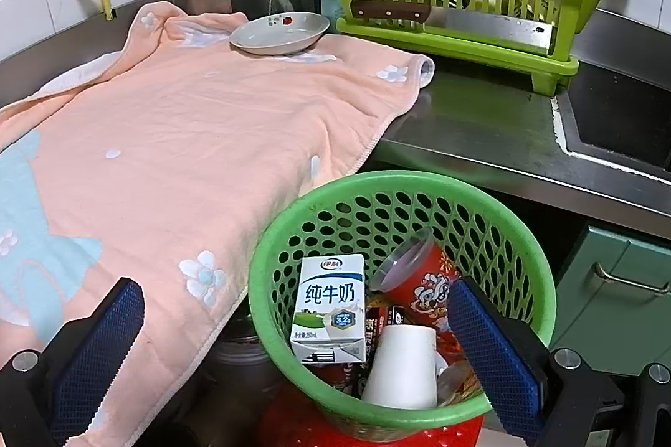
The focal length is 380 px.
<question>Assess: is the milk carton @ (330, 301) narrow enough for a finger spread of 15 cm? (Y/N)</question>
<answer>Y</answer>
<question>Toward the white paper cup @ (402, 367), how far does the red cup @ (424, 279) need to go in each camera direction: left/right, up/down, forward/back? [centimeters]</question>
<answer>Left by 3.4 cm, then down by 6.3 cm, then back by 5.8 cm</answer>
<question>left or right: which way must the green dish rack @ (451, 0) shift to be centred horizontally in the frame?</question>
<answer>Left</answer>
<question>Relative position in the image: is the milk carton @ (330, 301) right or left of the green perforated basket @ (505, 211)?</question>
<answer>Left</answer>
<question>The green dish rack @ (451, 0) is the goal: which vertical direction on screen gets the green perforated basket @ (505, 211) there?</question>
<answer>Up</answer>
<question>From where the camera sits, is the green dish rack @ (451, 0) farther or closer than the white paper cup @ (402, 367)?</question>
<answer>Farther</answer>
